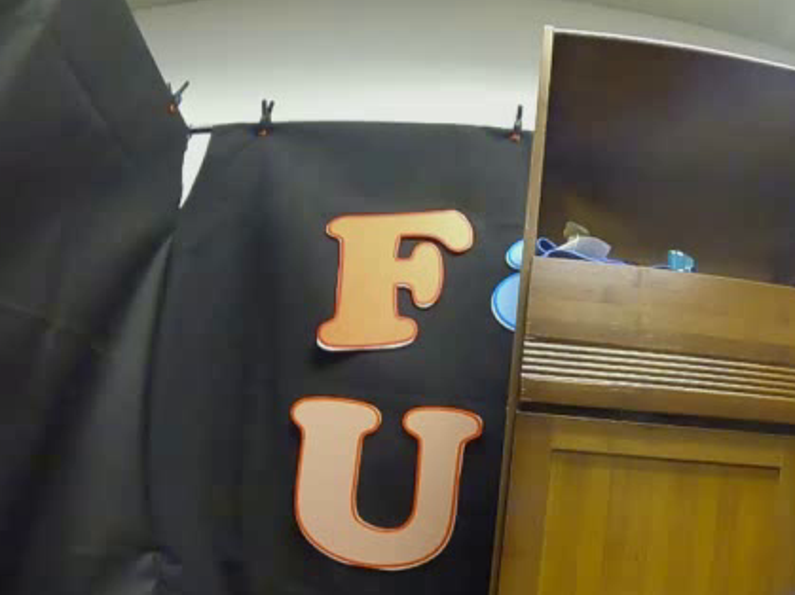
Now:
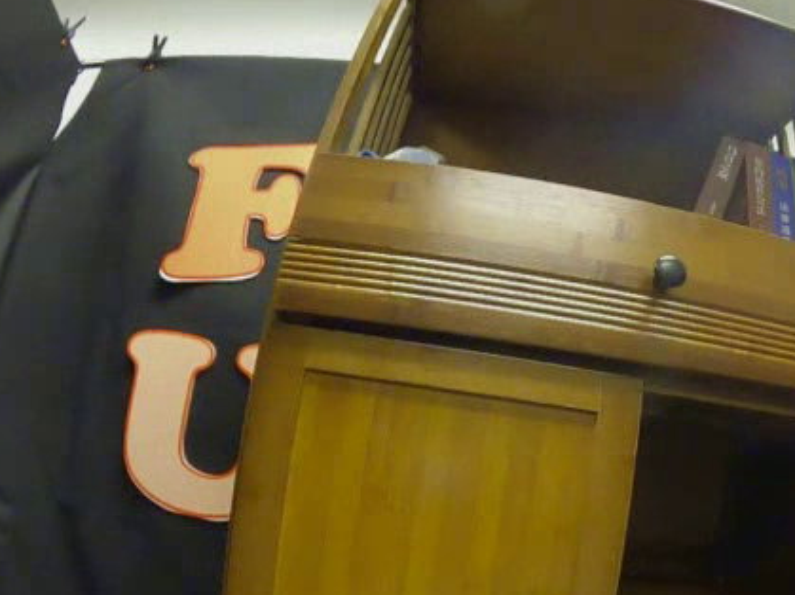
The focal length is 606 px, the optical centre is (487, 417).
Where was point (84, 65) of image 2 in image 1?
[194, 130]
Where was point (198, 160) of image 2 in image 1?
[335, 230]
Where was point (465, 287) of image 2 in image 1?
[674, 374]
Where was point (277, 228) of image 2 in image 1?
[426, 297]
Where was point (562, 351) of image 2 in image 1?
[750, 421]
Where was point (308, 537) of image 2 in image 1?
[563, 585]
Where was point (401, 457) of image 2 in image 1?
[635, 516]
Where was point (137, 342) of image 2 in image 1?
[300, 408]
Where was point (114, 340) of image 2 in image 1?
[275, 406]
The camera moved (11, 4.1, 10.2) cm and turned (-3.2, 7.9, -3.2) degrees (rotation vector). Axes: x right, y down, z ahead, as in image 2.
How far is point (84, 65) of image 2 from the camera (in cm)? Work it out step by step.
Match in image 1: (194, 130)
Lens distortion: too large to triangulate
Depth: about 88.6 cm
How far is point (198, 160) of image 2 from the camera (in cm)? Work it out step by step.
Match in image 1: (335, 230)
Lens distortion: too large to triangulate
Depth: about 91.8 cm
